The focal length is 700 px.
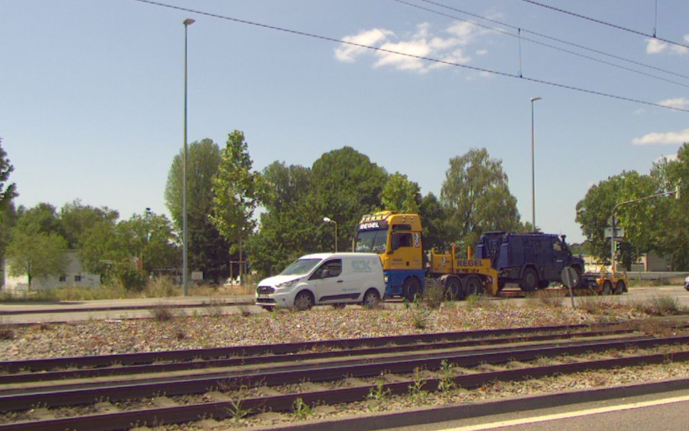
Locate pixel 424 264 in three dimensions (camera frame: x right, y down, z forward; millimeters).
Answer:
(3542, 2084, 31039)

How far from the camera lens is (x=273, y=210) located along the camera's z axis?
235 feet

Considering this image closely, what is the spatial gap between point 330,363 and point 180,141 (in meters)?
23.7

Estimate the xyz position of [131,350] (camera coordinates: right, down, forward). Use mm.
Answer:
(-3415, 2096, 11130)

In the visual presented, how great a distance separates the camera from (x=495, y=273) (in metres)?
33.9

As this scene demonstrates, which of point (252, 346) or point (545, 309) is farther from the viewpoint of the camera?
point (545, 309)

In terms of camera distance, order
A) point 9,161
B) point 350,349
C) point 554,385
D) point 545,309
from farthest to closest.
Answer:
point 9,161 → point 545,309 → point 350,349 → point 554,385

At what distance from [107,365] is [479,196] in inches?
2764

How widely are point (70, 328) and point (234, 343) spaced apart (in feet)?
11.9

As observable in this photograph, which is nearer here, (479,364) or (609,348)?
(479,364)

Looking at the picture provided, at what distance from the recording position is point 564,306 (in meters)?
19.7

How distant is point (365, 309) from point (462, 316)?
2467 millimetres

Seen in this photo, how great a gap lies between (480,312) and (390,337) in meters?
5.22

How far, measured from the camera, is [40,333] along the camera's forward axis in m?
13.1

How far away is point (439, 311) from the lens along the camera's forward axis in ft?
60.2

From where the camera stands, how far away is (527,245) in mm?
35781

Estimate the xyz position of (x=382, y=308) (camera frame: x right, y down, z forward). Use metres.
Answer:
(0.99, 2.34, 18.25)

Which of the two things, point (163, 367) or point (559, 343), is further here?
point (559, 343)

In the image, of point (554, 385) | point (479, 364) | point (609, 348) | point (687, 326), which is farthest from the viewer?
point (687, 326)

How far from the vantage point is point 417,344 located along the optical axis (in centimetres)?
1232

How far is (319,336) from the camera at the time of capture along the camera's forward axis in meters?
13.1

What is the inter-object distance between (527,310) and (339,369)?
33.6 feet

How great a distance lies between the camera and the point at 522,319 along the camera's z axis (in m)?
17.8
